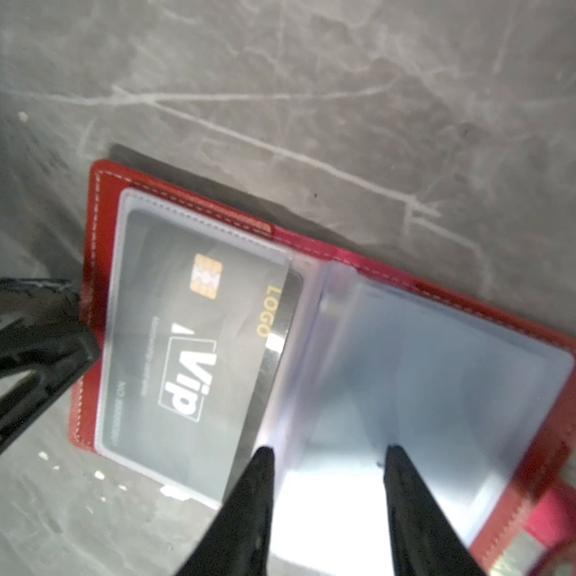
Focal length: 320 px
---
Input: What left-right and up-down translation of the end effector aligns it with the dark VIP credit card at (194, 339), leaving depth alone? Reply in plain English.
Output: Before approaching the dark VIP credit card at (194, 339), the arm must first move 4.2 cm left and 2.5 cm up.
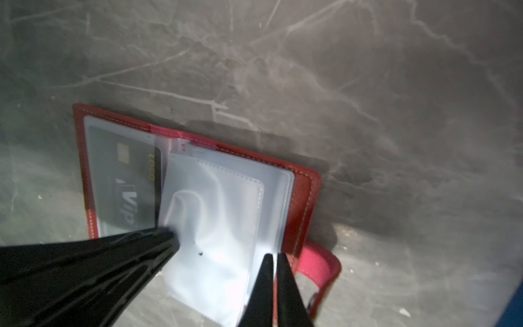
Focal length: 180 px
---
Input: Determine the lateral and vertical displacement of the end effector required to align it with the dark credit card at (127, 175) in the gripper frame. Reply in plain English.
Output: In its own frame, the gripper should go toward the dark credit card at (127, 175) by 9.0 cm left and 2.9 cm up.
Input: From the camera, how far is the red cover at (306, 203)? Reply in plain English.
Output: The red cover at (306, 203) sits 9.5 cm from the camera.
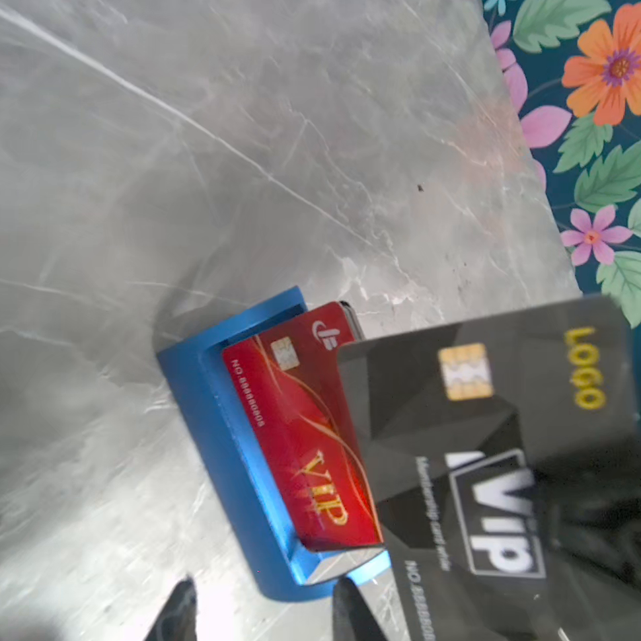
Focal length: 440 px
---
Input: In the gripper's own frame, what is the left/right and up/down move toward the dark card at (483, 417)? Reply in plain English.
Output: Depth aside, aligning with the dark card at (483, 417) needs a move of 4.3 cm right and 3.3 cm up.
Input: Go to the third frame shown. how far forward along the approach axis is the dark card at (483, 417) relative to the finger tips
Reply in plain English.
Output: Counting only the direction the gripper points, the dark card at (483, 417) is ahead of the jaw tips by 1.5 cm.
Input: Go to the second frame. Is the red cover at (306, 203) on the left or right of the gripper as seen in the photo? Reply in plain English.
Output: To grasp the red cover at (306, 203), the jaws have to slide right.
